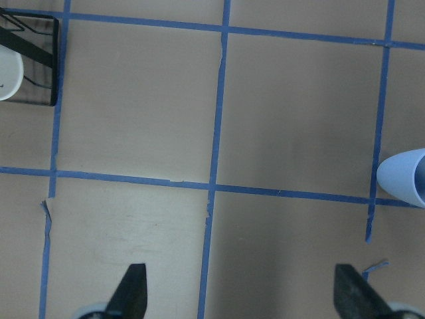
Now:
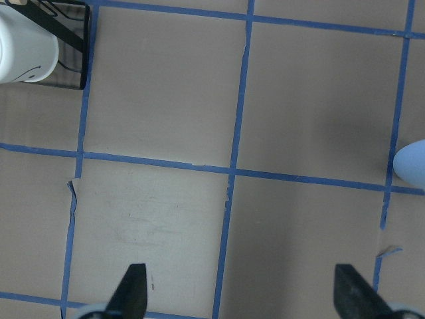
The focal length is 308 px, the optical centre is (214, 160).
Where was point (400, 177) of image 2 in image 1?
[384, 189]
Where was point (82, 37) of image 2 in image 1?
[50, 52]
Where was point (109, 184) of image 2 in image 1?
[85, 203]
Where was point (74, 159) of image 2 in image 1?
[47, 178]
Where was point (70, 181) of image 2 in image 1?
[43, 201]
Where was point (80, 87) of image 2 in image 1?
[50, 103]
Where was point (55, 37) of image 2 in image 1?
[19, 55]
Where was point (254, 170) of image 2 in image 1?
[234, 185]
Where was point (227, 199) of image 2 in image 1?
[207, 215]
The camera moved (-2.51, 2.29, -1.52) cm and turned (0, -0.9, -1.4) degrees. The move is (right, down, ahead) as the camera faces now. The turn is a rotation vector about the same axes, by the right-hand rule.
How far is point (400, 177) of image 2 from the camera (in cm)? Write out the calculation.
In image 1: (384, 189)
Lens distortion: small
With the camera's turn undone = (384, 189) rotated by (0, 0.9, 1.4) degrees = (390, 193)
Disparity in y = 193 − 177 = 16 px
Pixels from centre = 193 − 160 = 33 px
Depth = (focal length × move down − pixels from centre × move ahead) / disparity = (308 × 2.29 − 33 × (-1.52)) / 16 = (705.32 − (-50.16)) / 16 = 755.48 / 16 = 47.2 cm
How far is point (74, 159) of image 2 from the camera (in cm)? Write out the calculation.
In image 1: (47, 178)
Lens distortion: small
With the camera's turn undone = (47, 178) rotated by (0, 0.9, 1.4) degrees = (53, 174)
Disparity in x = 53 − 74 = -21 px
Pixels from centre = 53 − 214 = -161 px
Depth = (focal length × move right − pixels from centre × move ahead) / disparity = (308 × (-2.51) − (-161) × (-1.52)) / (-21) = (-773.08 − 244.72) / (-21) = -1017.8 / (-21) = 48.5 cm
